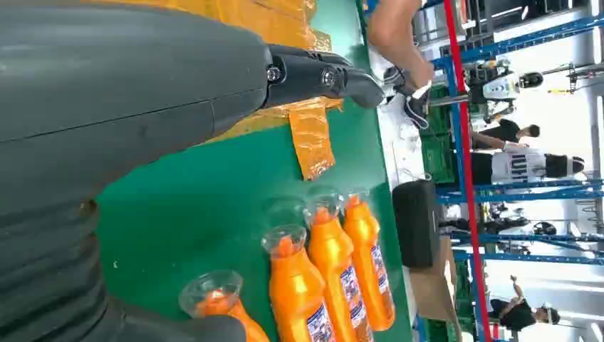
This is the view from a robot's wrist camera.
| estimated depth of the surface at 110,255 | 9.4 inches |
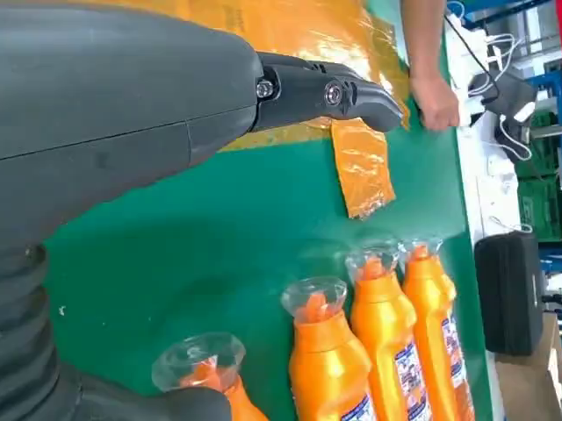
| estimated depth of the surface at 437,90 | 22.2 inches |
